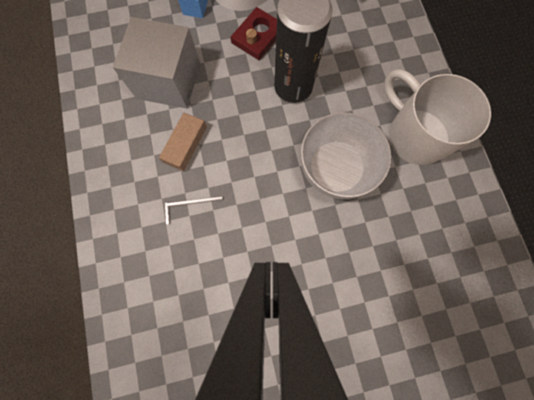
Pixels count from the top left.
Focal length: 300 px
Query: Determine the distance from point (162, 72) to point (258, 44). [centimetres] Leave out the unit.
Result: 14.6
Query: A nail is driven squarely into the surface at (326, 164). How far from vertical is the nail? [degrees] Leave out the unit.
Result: 0
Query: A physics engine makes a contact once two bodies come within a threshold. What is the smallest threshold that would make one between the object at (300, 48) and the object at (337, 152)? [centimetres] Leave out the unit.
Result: 5.1
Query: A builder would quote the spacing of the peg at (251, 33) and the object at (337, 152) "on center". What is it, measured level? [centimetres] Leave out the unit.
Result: 21.3
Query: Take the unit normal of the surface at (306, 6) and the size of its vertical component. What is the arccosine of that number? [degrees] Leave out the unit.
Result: 0
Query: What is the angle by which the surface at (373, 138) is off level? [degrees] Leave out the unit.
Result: 77
